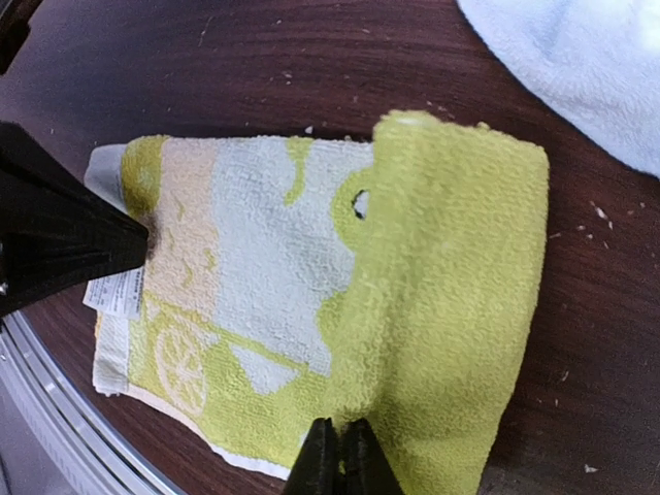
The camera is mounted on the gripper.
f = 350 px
1. What two moves in the plane perpendicular to the gripper's axis would put the TCP in line with the white care label?
101 mm left; 12 mm up
2. Along the approach axis only, how far from the fingertips to the white care label?
53 mm
